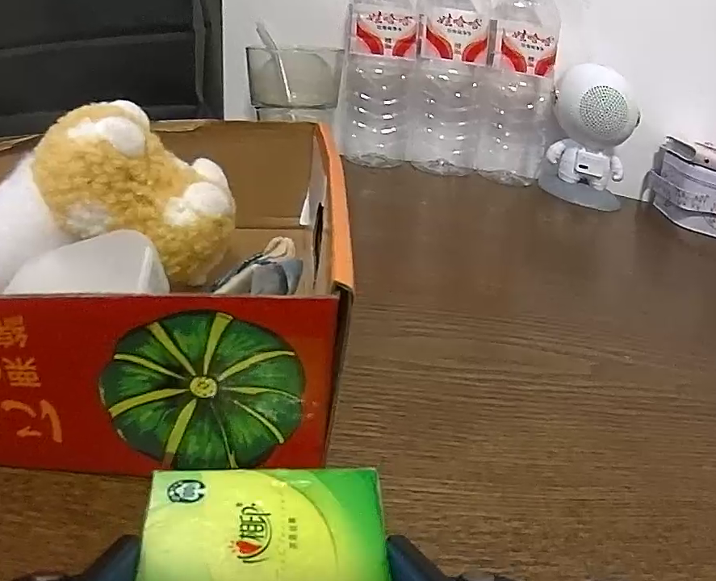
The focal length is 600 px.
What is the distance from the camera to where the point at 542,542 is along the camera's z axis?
0.584ft

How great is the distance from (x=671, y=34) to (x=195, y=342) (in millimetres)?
603

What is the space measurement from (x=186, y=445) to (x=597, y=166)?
495mm

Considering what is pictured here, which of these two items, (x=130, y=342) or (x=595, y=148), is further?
(x=595, y=148)

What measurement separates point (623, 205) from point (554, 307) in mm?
302

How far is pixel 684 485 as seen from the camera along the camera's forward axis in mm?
210

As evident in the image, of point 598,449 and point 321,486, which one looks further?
point 598,449

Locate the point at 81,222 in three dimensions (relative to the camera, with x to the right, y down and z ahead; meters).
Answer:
(-0.118, -0.033, 0.240)

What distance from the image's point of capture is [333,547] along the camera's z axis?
125 mm

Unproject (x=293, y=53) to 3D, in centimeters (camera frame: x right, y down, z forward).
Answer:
(-5.2, -22.0, 52.3)

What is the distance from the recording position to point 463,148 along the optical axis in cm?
56.2

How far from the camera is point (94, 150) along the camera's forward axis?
0.23 metres

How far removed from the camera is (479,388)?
252 millimetres

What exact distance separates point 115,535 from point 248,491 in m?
0.06

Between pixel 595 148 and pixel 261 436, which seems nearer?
pixel 261 436

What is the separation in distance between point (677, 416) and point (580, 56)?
1.391 ft

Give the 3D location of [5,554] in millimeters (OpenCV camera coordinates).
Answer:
(-106, 77, 146)

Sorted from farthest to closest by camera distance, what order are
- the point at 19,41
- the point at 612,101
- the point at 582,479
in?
the point at 612,101
the point at 19,41
the point at 582,479

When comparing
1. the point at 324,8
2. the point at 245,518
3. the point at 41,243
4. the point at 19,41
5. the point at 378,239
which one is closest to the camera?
the point at 245,518

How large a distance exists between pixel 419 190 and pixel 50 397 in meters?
0.39

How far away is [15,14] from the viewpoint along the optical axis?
42.0 cm

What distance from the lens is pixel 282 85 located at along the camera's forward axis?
52.2cm

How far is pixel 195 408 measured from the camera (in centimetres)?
16.8
